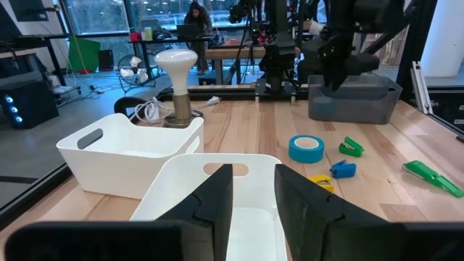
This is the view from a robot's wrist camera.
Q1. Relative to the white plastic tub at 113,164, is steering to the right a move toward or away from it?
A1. away from

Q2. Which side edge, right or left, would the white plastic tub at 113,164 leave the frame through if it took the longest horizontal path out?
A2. right

